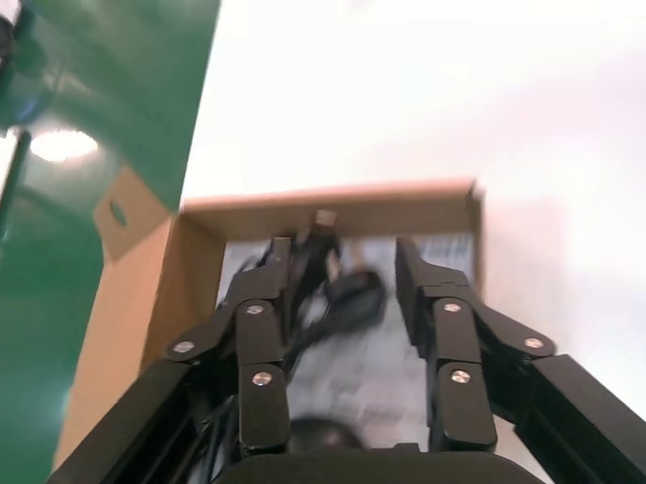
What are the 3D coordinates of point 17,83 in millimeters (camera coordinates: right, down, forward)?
(-1309, -682, 1853)

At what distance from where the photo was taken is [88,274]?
1365 millimetres

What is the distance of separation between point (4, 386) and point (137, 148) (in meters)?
0.852

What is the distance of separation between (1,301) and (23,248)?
0.190 m

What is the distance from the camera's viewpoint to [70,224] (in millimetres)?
1466

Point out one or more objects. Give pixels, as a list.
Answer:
- power cord (347, 293)
- mouse (322, 437)

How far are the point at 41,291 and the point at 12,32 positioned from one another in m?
1.377

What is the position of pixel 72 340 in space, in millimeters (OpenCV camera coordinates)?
(-750, 295, 1289)

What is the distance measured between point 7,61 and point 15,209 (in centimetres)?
84.6

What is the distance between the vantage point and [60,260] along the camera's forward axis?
1.417 m

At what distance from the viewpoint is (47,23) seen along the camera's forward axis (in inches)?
76.57

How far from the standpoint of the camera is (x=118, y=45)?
5.707 ft

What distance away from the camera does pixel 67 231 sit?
1.457 metres

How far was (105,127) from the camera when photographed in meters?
1.591

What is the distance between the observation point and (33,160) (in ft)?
5.373
